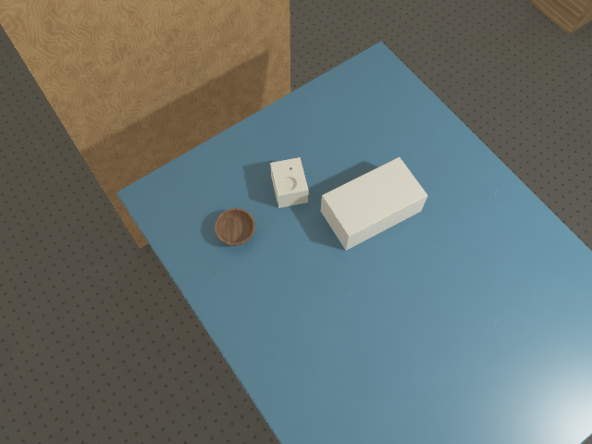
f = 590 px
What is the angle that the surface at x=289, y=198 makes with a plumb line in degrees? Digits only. 1
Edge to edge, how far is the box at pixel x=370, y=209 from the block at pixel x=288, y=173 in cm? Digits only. 2.8
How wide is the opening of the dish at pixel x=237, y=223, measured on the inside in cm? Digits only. 6.0
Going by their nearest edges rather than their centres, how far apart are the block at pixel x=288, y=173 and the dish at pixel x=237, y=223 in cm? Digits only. 5.1
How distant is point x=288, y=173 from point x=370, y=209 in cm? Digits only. 15.4
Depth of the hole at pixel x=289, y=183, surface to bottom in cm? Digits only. 0.6
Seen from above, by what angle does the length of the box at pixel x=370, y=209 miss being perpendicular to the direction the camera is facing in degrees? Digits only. 29
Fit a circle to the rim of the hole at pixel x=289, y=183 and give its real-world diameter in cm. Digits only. 2.6
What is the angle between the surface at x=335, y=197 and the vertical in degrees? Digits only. 90
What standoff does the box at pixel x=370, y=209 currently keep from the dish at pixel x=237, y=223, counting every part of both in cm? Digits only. 11.6
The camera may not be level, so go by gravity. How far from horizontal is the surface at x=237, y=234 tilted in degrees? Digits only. 0
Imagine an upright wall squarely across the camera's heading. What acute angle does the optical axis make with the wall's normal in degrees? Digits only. 65
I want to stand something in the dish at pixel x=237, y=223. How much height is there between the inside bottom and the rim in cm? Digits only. 1.7
